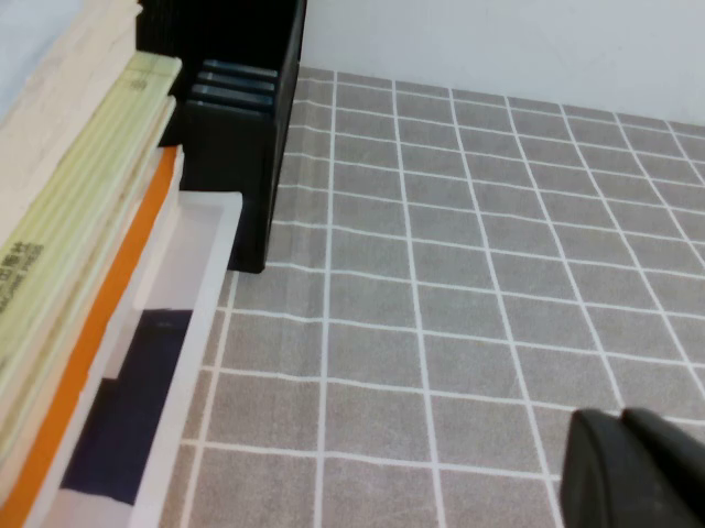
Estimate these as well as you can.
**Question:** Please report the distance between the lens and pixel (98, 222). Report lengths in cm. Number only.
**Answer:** 19.1

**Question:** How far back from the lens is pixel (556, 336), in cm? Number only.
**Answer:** 36.2

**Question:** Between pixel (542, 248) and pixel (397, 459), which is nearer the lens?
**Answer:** pixel (397, 459)

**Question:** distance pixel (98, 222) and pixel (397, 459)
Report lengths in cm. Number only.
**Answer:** 16.1

